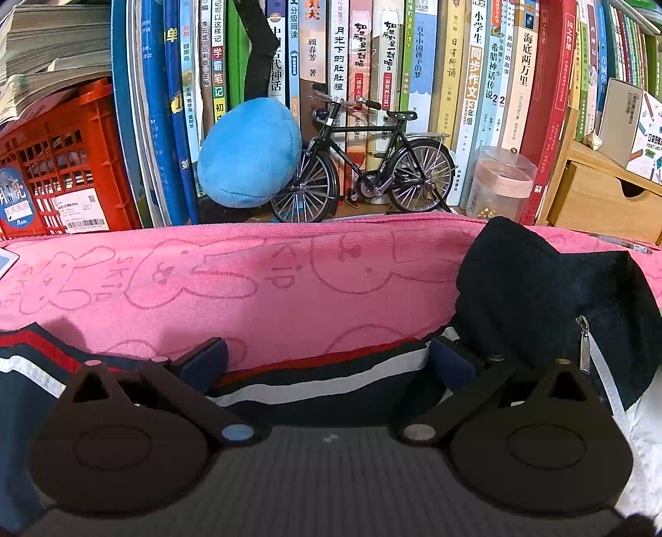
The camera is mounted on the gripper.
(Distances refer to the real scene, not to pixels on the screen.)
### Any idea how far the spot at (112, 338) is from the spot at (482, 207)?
11.6 inches.

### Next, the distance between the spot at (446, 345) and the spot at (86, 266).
9.9 inches.

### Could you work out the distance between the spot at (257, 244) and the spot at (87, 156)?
6.2 inches.

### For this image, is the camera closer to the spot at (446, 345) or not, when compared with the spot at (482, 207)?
Yes.

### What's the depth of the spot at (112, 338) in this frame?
5.7 inches.

